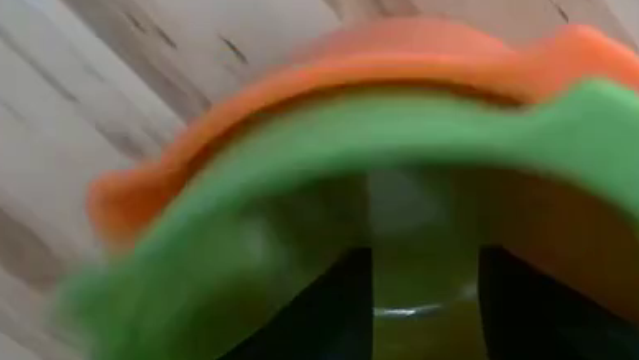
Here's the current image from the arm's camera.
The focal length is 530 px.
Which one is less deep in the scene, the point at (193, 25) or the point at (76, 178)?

the point at (193, 25)

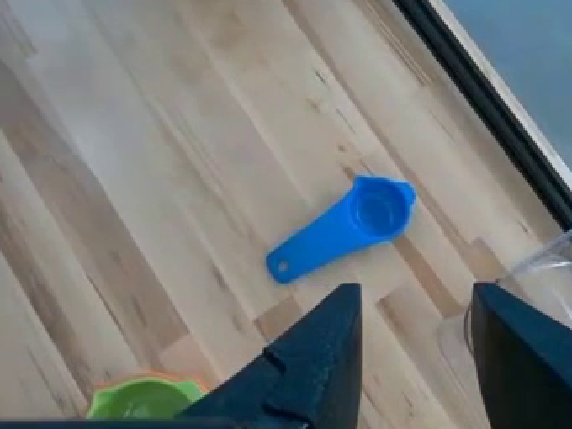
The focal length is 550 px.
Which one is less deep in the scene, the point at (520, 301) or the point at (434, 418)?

the point at (520, 301)

